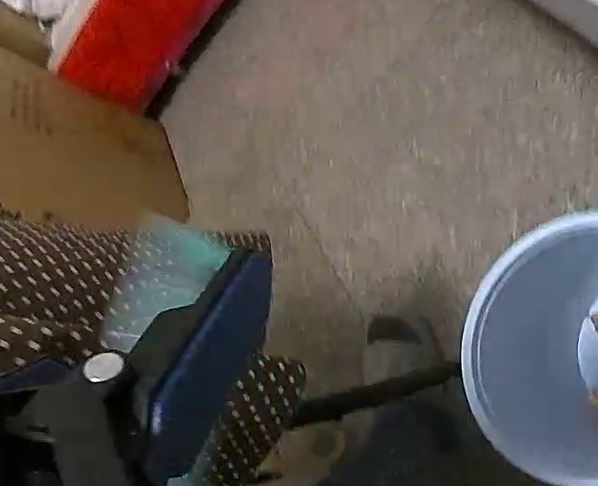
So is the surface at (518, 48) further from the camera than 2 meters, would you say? No.
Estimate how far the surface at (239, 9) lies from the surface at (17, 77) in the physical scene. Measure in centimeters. 63.2 centimeters.
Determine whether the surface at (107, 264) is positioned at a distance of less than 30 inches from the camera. Yes.
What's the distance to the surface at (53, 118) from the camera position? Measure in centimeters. 122.1 centimeters.
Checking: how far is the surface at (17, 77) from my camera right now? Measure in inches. 47.2 inches.
